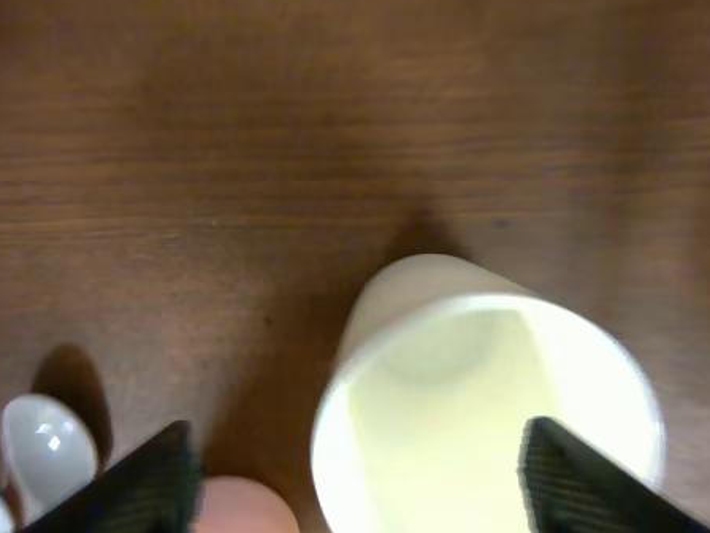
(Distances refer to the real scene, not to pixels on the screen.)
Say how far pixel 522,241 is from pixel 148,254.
Pixel 148,254 lies at a distance from pixel 522,241 of about 14.1 centimeters.
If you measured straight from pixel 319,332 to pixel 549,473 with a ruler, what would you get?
The vector from pixel 319,332 to pixel 549,473 has a length of 12.7 centimeters.
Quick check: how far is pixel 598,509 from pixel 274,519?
The distance of pixel 598,509 from pixel 274,519 is about 17.2 centimeters.
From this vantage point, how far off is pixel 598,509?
Seen from the camera, pixel 598,509 lies at a depth of 6.7 centimeters.
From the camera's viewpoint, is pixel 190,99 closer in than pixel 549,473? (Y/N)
N.
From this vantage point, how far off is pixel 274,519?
The camera is separated from pixel 274,519 by 21.0 centimeters.
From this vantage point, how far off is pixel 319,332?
In camera coordinates, pixel 319,332 has a depth of 20.2 centimeters.
